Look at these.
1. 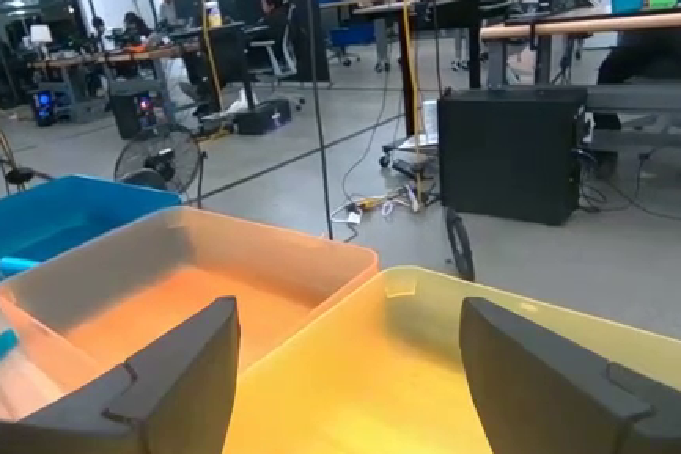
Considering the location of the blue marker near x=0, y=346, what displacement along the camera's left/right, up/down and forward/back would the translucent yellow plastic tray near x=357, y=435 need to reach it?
291 millimetres left, then 22 millimetres up, then 136 millimetres forward

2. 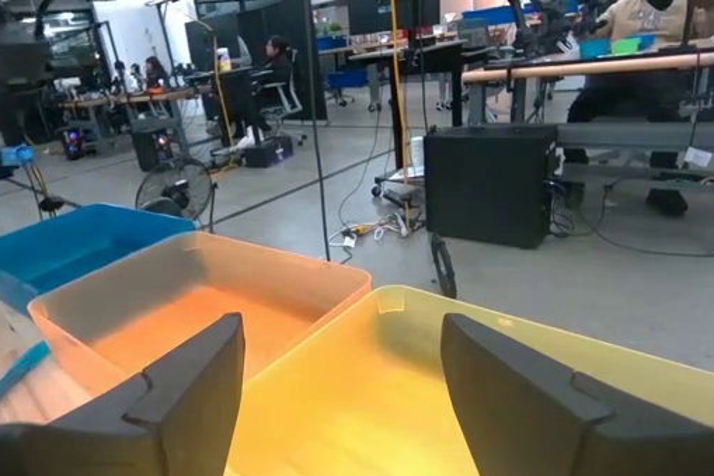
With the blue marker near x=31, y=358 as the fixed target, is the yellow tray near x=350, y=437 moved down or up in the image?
Up

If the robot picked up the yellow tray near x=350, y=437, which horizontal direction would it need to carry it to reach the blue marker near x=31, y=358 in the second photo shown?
Left

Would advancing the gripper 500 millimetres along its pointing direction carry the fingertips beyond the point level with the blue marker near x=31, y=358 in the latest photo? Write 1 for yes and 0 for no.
1

